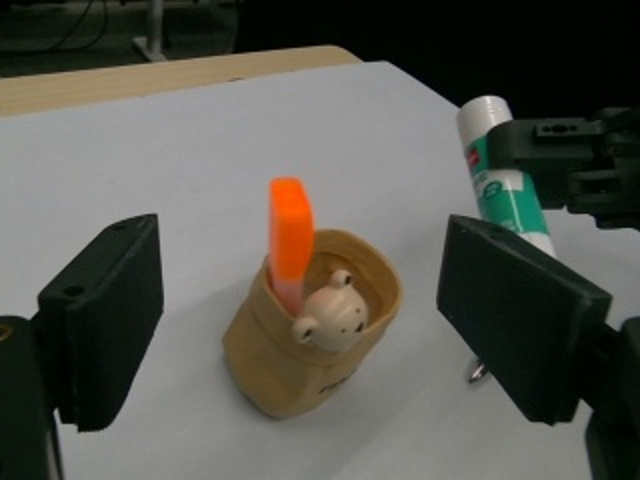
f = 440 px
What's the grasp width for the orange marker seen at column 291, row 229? 1.8 cm.
